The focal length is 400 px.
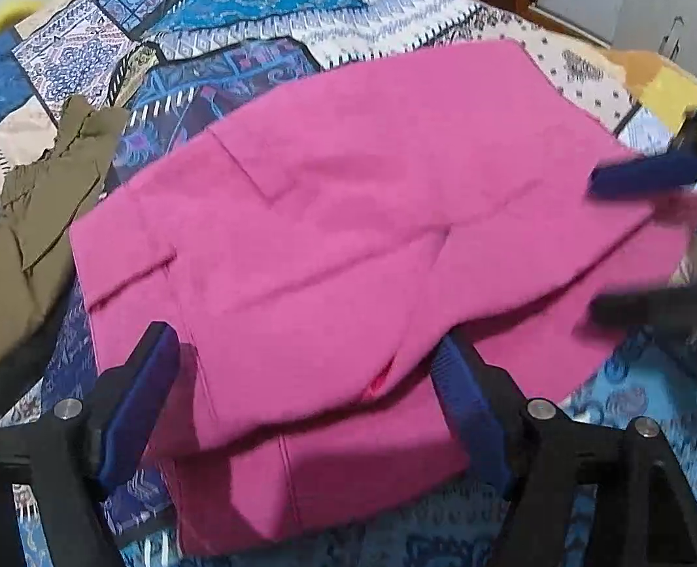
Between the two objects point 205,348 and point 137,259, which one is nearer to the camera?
point 205,348

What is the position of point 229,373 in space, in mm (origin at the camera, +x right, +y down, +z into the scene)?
(-36, 29, 120)

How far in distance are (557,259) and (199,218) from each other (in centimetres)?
15.0

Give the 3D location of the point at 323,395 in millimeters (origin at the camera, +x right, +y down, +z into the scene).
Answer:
(-6, 32, 112)

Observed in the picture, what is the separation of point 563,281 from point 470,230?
0.137 feet

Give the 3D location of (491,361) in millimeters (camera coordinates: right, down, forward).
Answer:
(48, 27, 127)

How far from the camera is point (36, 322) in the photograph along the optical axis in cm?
26.2

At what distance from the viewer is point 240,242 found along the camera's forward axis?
0.519 ft

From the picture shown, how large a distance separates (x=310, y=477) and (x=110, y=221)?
15.2 cm

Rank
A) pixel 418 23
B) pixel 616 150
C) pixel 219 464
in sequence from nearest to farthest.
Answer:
pixel 219 464 → pixel 616 150 → pixel 418 23

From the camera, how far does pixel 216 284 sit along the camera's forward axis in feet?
0.478

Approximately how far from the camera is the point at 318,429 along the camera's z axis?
125mm

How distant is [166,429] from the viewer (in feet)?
0.375

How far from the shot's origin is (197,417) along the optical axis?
0.376 feet

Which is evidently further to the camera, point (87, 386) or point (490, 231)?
point (87, 386)

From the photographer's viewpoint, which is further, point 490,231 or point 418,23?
point 418,23

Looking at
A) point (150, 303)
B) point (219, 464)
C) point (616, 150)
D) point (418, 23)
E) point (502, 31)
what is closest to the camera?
point (219, 464)

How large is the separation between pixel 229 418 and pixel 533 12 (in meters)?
1.576

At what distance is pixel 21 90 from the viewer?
404 millimetres

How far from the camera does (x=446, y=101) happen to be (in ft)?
0.669

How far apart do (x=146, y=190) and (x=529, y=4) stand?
1518mm

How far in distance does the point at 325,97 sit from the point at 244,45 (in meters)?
0.179

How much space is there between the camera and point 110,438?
2.57 inches
